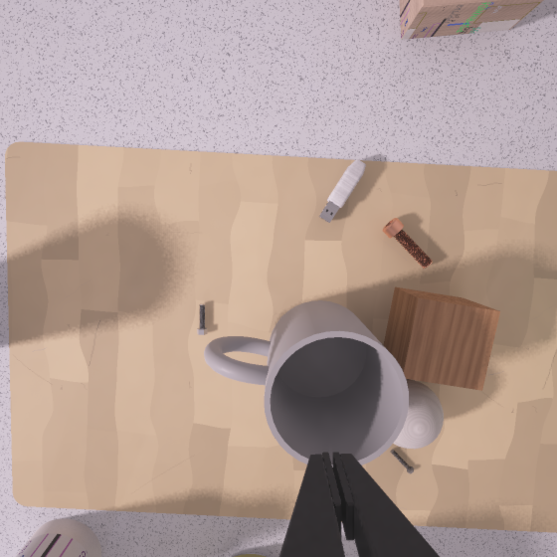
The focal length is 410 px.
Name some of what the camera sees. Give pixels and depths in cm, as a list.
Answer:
- bolt (202, 327): 27.6 cm
- plug (343, 190): 25.8 cm
- mug (322, 382): 28.1 cm
- block (441, 337): 23.3 cm
- ball (421, 418): 24.4 cm

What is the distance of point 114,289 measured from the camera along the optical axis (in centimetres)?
27.8

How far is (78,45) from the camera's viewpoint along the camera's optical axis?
0.855 ft

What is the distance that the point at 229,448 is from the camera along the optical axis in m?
0.29

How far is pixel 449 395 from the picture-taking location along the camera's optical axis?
11.27 inches

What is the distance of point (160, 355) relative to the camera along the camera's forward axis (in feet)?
0.93

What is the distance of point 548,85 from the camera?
0.864ft

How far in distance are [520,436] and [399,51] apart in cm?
27.6

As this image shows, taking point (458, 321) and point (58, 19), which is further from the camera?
point (58, 19)

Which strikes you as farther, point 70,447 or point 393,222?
point 70,447

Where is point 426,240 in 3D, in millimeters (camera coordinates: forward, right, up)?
(274, 99, 26)

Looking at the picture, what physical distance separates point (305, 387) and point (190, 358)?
3.25 inches

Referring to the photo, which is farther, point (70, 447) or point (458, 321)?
point (70, 447)

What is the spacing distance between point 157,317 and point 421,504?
0.762 ft

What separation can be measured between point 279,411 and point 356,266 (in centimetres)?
10.9

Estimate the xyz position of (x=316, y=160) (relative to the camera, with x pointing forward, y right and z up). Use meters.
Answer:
(0.268, 0.025, 0.078)

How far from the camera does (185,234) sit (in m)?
0.27

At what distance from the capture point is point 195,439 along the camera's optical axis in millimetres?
290
